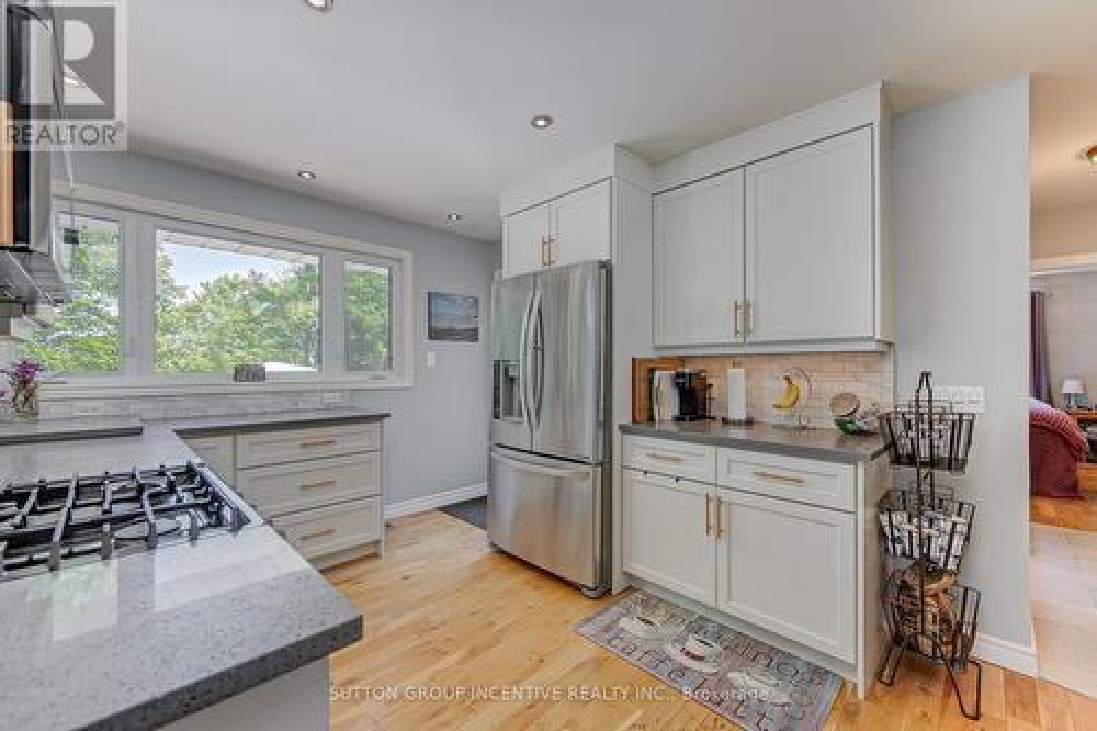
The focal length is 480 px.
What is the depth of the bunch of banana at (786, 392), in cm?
242.2
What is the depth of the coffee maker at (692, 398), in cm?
271.5
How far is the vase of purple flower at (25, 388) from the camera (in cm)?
223.6
